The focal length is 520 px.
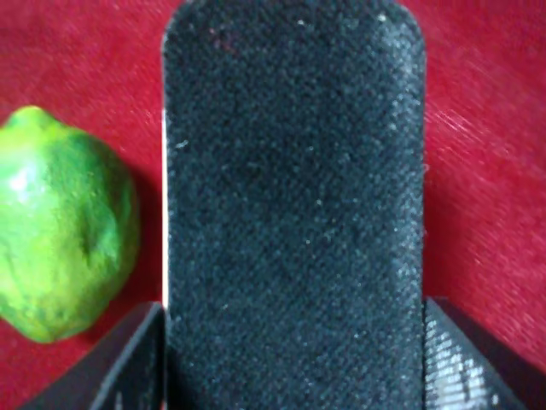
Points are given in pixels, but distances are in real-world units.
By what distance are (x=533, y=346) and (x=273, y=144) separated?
15.5 cm

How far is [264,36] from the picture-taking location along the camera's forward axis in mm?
95

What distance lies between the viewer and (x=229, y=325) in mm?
98

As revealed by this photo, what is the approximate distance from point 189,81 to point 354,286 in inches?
1.92

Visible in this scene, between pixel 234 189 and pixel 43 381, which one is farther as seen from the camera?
pixel 43 381

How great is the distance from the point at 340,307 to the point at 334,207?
19mm

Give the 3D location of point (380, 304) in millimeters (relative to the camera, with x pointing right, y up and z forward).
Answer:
(20, -19, 98)

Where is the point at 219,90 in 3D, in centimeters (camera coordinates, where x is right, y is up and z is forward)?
(-1.0, 2.1, 9.6)

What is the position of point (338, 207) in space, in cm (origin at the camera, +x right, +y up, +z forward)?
(1.2, 0.0, 9.7)

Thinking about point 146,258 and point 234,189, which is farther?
point 146,258

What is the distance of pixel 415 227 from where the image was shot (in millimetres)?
99

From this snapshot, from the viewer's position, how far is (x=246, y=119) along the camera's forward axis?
0.316ft

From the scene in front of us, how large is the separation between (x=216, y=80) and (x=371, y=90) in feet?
0.094

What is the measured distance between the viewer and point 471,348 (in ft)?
0.277

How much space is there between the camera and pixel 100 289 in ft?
0.627

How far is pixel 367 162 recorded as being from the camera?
9.7 cm

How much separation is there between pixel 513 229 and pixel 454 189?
0.026 meters

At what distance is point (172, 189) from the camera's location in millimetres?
97

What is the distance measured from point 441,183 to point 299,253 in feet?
0.391

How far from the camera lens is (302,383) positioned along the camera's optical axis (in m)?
0.099

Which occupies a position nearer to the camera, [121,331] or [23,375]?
[121,331]
